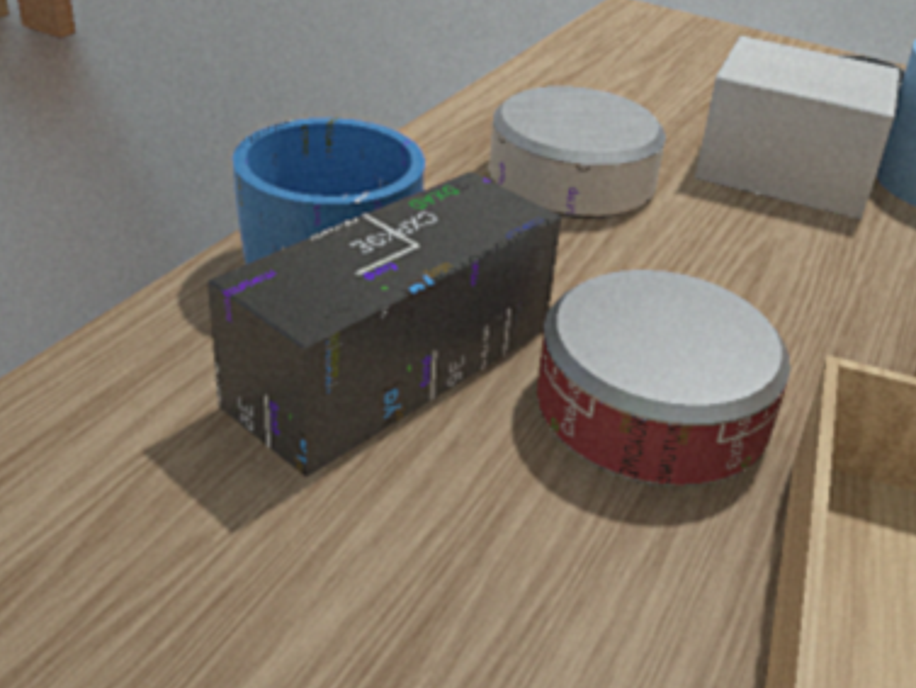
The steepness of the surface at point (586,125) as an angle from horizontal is 0 degrees.
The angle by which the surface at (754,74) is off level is 2 degrees.
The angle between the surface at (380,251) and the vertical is 90 degrees.
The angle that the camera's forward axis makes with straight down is 53 degrees.
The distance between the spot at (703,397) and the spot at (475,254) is 4 inches.
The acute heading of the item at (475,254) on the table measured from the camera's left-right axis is 46 degrees.
